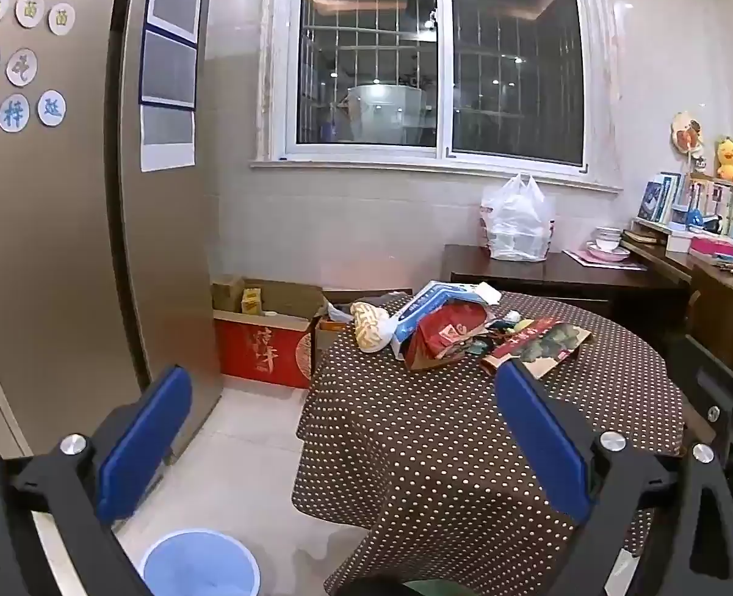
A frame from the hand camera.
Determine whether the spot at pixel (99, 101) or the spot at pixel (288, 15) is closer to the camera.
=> spot at pixel (99, 101)
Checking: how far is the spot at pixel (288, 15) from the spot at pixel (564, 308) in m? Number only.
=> 1.58
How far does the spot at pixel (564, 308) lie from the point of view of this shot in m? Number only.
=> 0.71
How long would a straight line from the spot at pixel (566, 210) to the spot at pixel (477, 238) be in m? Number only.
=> 0.41
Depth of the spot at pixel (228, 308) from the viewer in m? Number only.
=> 1.51
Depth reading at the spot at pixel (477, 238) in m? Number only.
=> 1.48
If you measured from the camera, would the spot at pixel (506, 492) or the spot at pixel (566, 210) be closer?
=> spot at pixel (506, 492)
